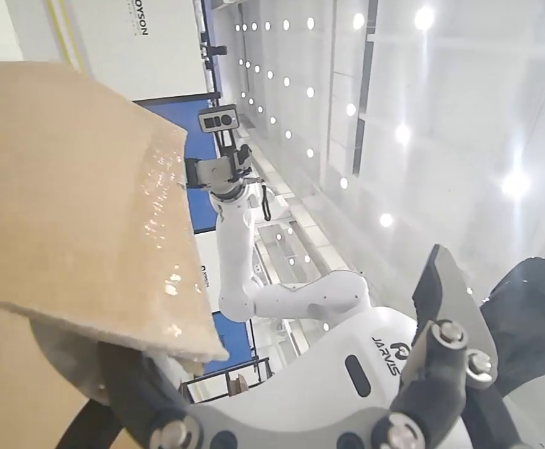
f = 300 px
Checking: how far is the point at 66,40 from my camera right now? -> Estimated at 2317 millimeters.
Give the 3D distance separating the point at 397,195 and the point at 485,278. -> Approximately 2011 millimeters.
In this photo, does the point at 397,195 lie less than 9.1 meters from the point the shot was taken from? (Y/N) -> Y
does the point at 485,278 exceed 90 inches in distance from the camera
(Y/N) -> Y
